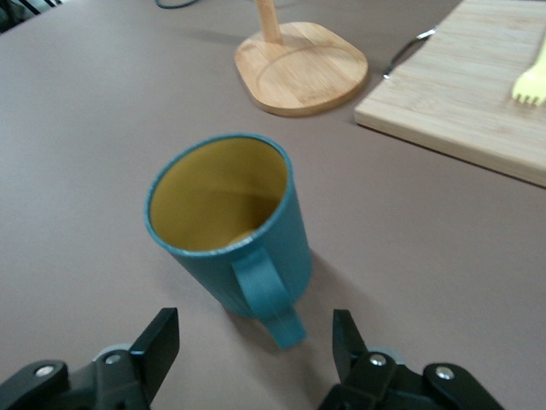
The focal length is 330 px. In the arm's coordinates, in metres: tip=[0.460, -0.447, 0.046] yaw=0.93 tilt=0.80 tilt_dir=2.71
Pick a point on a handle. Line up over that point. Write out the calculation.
Handle: at (268, 295)
Going straight down, the gripper lands at: (279, 363)
Error right in the picture ~ 0.013 m, ignoring height (the point only appears left of the landing spot because of the viewpoint)
Error up in the picture ~ 0.008 m
Picture right, in the arm's axes = (cos(yaw), sin(yaw)) = (cos(0.93), sin(0.93)) = (0.598, 0.802)
Picture up, in the arm's axes = (-sin(yaw), cos(yaw)) = (-0.802, 0.598)
Move = error right * picture right + error up * picture up = 0.013 * (0.598, 0.802) + 0.008 * (-0.802, 0.598) = (0.001, 0.015) m
Target = tip + move = (0.460, -0.447) + (0.001, 0.015) = (0.461, -0.432) m
Distance to move = sqrt(0.001**2 + 0.015**2) = 0.015 m
Lined up to begin with (within 0.02 m)? 0.015 < 0.02, so yes
